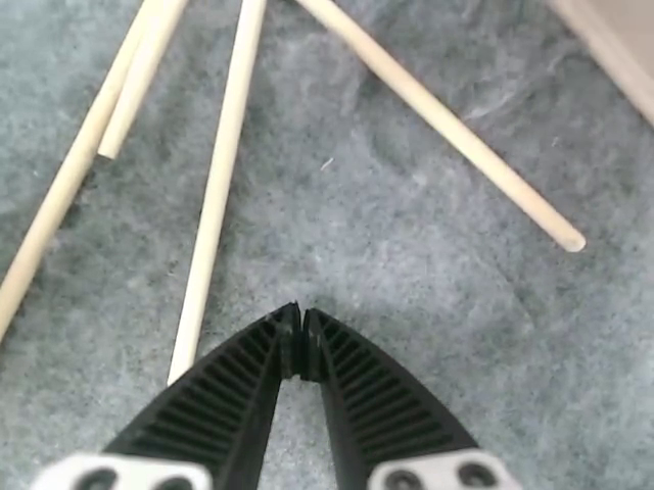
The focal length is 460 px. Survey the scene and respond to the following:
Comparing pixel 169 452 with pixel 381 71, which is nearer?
pixel 169 452

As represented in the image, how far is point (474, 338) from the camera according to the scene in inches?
5.22

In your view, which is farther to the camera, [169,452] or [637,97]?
[637,97]

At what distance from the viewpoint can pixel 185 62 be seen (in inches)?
4.80

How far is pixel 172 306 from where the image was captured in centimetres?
12.8

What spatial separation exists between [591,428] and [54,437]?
0.155 metres

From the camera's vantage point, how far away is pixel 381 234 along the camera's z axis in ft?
0.422

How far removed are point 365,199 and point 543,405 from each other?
80 millimetres

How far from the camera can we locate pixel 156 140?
124 millimetres

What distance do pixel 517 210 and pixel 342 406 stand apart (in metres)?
0.076

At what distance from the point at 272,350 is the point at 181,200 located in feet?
0.162

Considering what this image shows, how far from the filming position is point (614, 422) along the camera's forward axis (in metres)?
0.138

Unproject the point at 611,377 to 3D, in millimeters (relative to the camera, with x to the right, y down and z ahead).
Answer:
(81, 39, 136)

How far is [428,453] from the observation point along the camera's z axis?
0.079 meters

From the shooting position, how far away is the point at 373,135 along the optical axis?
126mm

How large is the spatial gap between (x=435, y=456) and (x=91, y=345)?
9.8 cm

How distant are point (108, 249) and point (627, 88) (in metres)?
0.148

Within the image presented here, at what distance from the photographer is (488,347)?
133 millimetres

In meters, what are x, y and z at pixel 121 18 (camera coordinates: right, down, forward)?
(-0.056, -0.059, 0.120)

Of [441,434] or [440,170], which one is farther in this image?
[440,170]

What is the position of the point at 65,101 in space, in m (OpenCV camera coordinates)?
(-0.071, -0.038, 0.122)
